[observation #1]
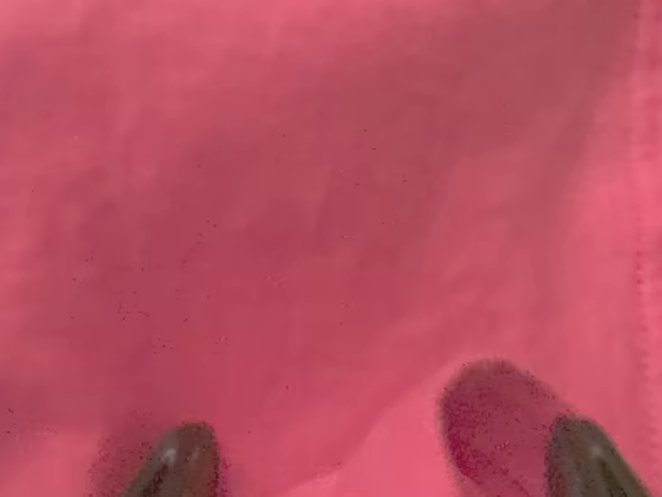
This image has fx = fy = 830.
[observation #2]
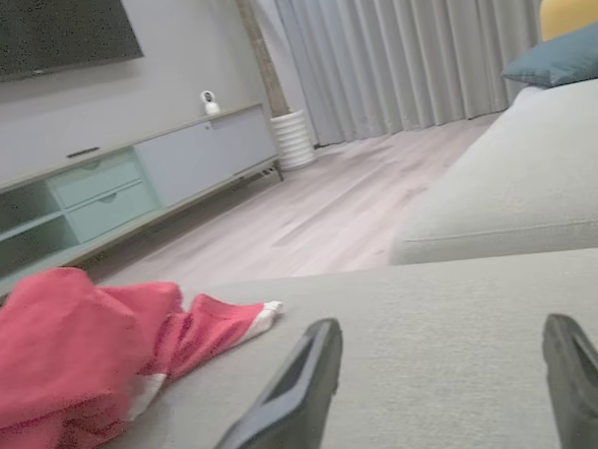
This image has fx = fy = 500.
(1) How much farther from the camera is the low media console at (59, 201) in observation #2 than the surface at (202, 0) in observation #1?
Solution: 89.3 in
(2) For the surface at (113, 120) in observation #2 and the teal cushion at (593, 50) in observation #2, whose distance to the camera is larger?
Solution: the surface at (113, 120) in observation #2
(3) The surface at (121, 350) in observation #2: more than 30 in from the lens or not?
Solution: no
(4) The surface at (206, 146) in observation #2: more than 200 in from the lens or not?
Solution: no
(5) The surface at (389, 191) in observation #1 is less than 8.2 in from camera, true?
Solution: yes
